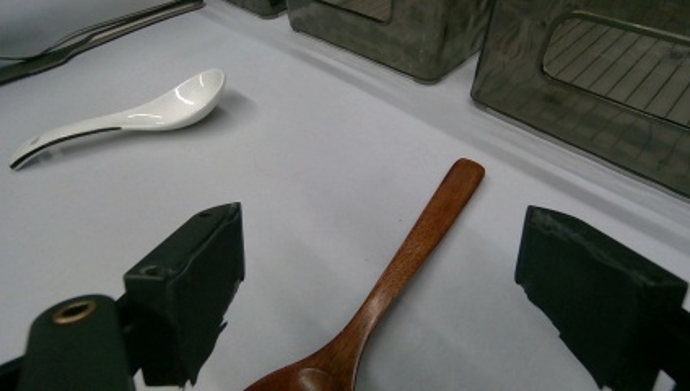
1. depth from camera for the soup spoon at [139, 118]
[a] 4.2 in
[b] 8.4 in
[b]
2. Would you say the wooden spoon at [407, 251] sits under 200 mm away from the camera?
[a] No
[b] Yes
[b]
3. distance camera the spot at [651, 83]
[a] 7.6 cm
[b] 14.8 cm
[b]
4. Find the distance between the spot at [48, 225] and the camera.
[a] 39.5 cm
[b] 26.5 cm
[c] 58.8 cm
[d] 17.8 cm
[d]
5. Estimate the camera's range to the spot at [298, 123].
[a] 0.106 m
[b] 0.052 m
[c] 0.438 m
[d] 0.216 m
[d]
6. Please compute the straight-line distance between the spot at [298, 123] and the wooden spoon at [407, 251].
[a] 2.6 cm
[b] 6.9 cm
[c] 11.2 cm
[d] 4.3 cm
[c]
